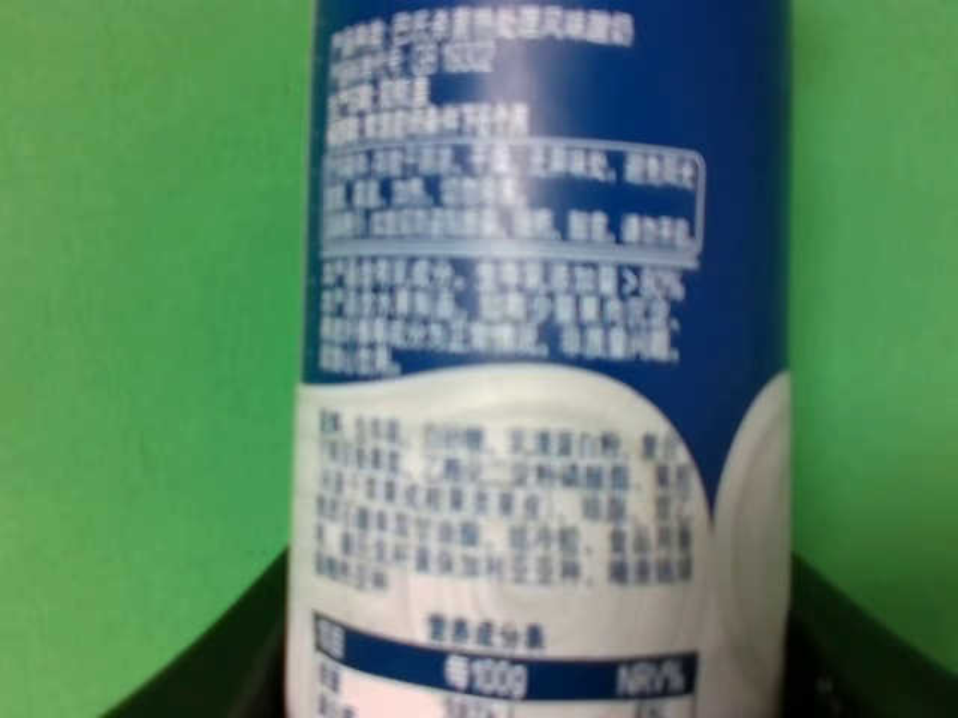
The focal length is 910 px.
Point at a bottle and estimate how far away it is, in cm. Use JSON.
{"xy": [547, 359], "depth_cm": 7.3}
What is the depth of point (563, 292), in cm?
7.3
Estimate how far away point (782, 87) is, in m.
0.083
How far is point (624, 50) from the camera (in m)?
0.074
